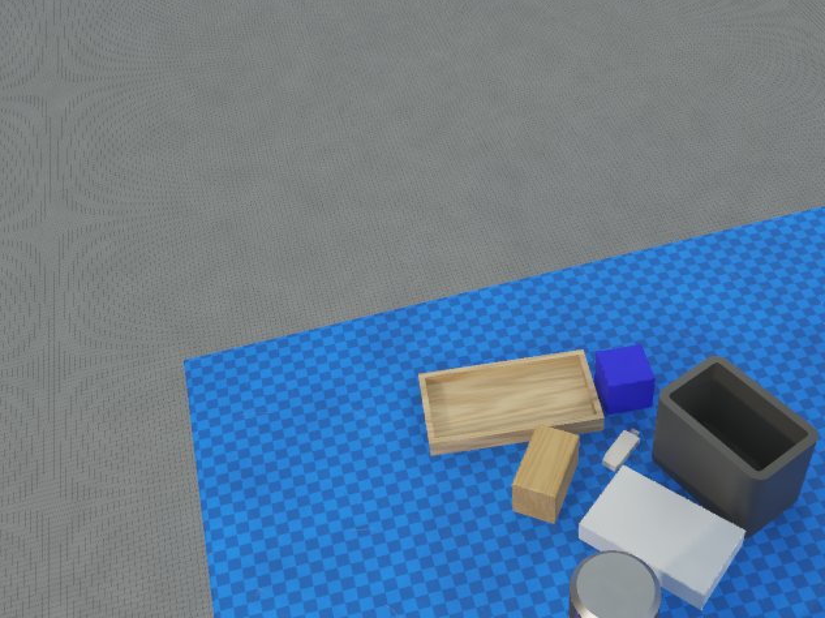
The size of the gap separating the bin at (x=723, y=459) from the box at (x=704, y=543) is 0.5 centimeters.
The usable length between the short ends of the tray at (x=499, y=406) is 13.2 centimeters.
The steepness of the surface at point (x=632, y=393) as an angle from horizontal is 90°.
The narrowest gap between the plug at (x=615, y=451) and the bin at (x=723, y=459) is 1.2 centimeters.
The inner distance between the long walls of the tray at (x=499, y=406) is 6.4 centimeters.
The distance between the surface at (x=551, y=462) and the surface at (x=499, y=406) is 9.6 centimeters.
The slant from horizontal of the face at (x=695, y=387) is 90°.
